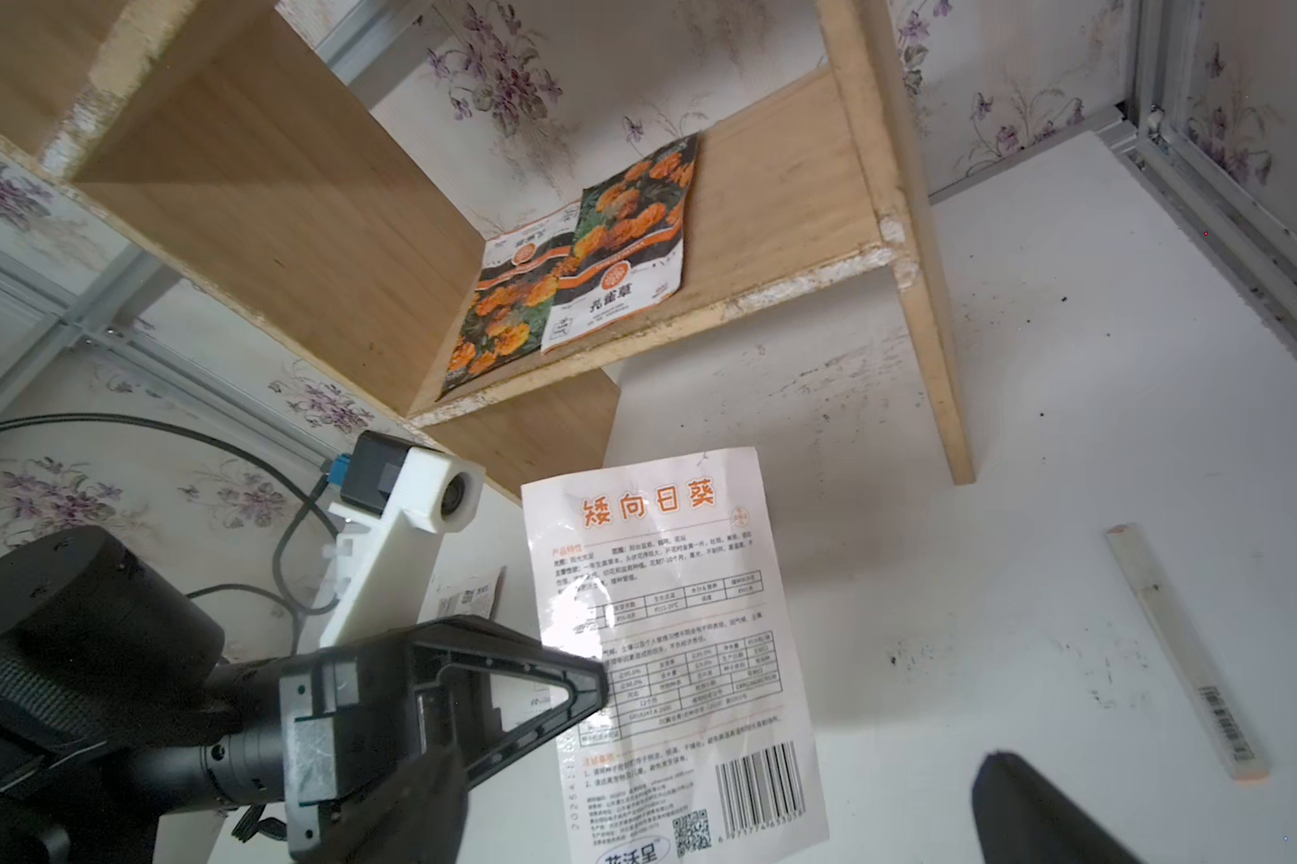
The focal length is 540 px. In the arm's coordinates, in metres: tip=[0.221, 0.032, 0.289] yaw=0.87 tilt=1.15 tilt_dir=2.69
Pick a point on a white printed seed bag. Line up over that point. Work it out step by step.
White printed seed bag: pixel (689, 771)
Spot straight below the gripper: (956, 857)
Gap right in the image ≈ -0.077 m
Gap up in the image ≈ 0.023 m
Image right, in the arm's axes = (cos(yaw), sin(yaw)) = (cos(0.87), sin(0.87)) = (0.645, 0.764)
Image up, in the arm's axes = (-sin(yaw), cos(yaw)) = (-0.764, 0.645)
Move = gap right × image right + gap up × image up = -0.077 × (0.645, 0.764) + 0.023 × (-0.764, 0.645) = (-0.067, -0.044) m
Target = tip + move = (0.221, 0.032) + (-0.067, -0.044) = (0.154, -0.012) m
Length of the move = √((-0.067)² + (-0.044)²) = 0.080 m
Lined up to begin with (within 0.02 m)? 0.080 ≥ 0.02, so no
